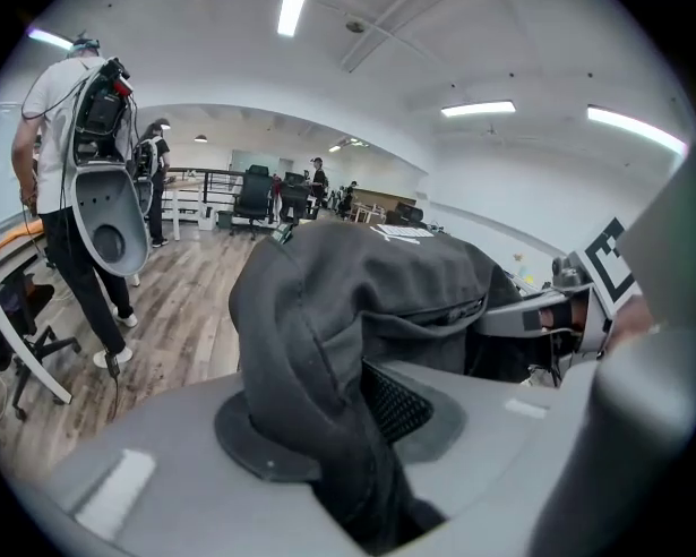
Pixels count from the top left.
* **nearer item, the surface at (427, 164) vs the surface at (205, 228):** the surface at (205, 228)
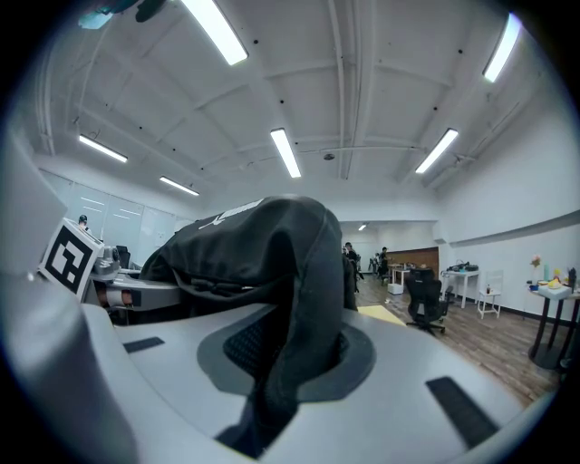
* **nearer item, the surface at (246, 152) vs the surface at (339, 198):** the surface at (246, 152)
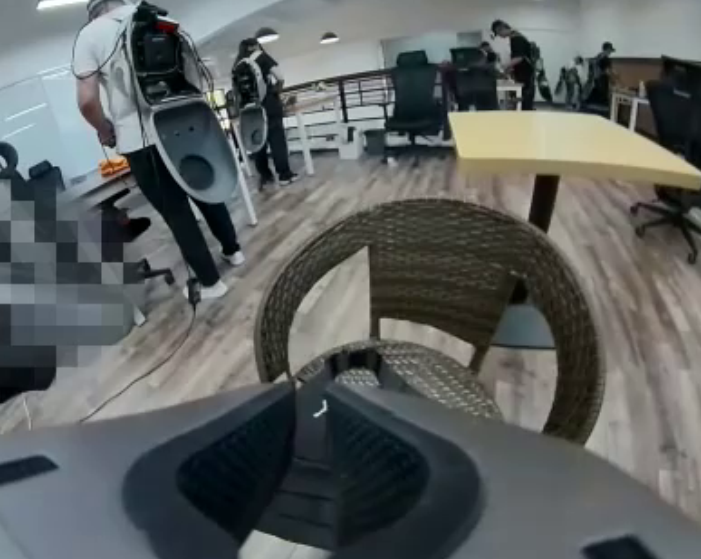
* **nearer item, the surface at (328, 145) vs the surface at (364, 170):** the surface at (364, 170)
